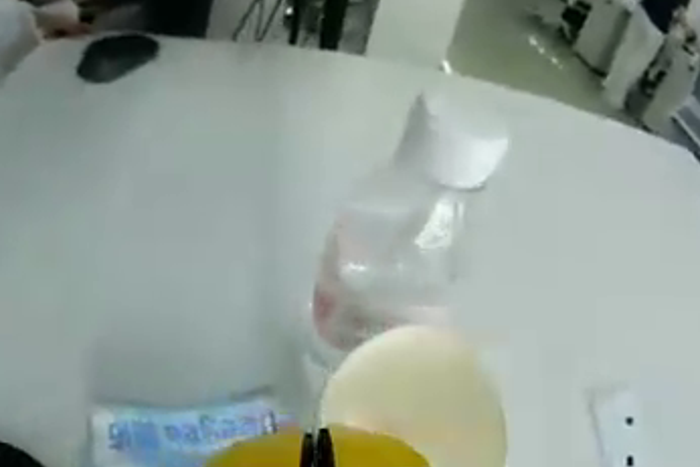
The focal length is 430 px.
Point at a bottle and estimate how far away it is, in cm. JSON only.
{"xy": [389, 263], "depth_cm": 14.6}
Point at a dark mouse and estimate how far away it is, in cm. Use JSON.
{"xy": [110, 57], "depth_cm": 41.0}
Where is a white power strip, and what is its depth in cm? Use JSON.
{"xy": [618, 415], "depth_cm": 24.3}
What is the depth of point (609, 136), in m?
0.55
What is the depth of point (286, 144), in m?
0.38
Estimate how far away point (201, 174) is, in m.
0.34
